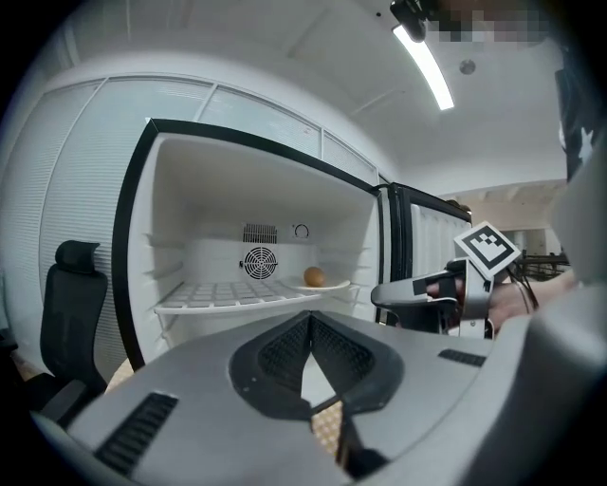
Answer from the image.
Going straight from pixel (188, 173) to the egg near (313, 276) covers 28.0 centimeters.
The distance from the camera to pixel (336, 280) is 36.7 centimeters.
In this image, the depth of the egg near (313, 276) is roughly 29.0 centimeters.
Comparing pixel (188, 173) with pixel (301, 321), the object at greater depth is pixel (188, 173).
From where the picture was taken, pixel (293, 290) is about 26.5 centimeters away.
